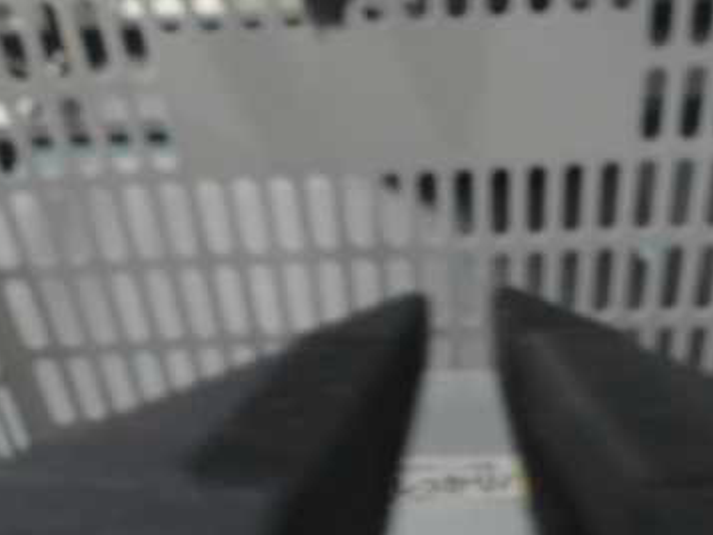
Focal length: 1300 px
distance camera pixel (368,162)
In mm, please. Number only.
433
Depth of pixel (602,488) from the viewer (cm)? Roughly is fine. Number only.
9
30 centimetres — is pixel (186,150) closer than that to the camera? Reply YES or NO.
NO
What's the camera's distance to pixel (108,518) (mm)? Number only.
83
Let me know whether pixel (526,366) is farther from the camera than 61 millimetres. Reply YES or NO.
YES
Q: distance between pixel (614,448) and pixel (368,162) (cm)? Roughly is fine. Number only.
34
